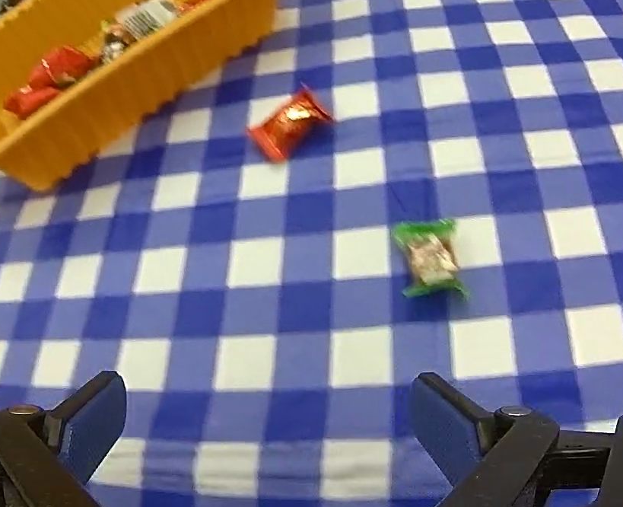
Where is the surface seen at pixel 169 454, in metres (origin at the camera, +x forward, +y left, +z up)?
(0.239, 0.063, -0.091)

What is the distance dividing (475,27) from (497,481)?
357mm

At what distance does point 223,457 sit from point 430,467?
0.089 m

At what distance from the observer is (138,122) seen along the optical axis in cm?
37.9

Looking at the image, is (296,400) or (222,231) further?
(222,231)

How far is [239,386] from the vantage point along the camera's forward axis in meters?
0.257

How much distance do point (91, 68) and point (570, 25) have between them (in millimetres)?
361

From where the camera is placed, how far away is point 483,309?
0.252 meters

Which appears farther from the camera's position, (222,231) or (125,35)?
(125,35)

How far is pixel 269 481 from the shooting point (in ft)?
0.739

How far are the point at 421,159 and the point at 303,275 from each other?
3.65 inches

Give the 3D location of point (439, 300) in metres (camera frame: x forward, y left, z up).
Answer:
(0.260, -0.060, -0.022)

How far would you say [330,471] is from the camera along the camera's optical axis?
0.731 ft

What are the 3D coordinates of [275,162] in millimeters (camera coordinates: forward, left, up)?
(330, 21, 53)

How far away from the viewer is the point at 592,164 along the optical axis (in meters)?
0.281

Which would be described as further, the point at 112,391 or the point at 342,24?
the point at 342,24

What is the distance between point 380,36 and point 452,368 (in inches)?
9.55

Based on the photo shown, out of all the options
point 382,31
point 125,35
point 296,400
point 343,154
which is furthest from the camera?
point 125,35

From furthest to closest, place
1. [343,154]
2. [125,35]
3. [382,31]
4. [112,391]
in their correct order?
1. [125,35]
2. [382,31]
3. [343,154]
4. [112,391]

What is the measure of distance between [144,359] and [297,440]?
9.3 centimetres

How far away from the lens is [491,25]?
360 mm

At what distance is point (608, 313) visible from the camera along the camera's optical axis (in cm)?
23.6

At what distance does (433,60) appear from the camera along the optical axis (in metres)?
0.349
